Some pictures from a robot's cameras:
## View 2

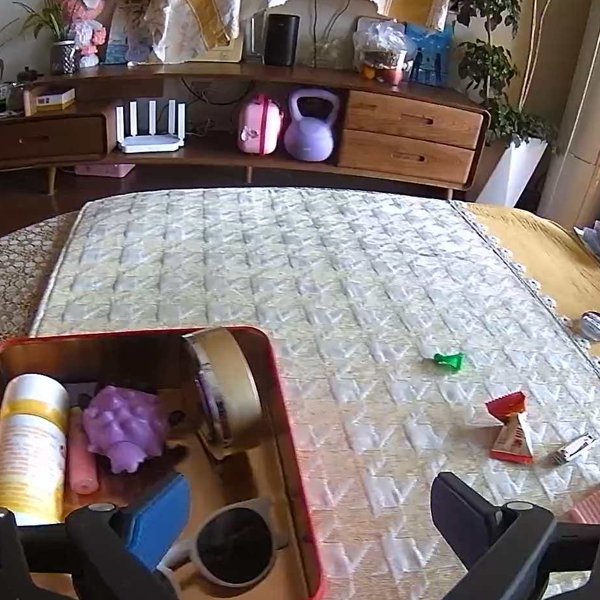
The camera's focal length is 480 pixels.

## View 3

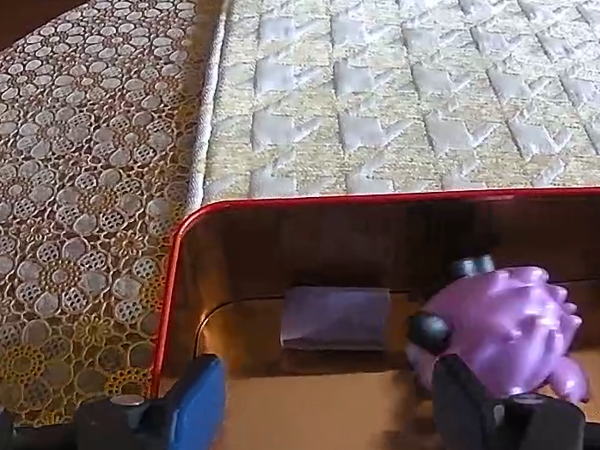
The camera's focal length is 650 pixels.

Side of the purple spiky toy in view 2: left.
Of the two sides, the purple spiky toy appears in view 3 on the right.
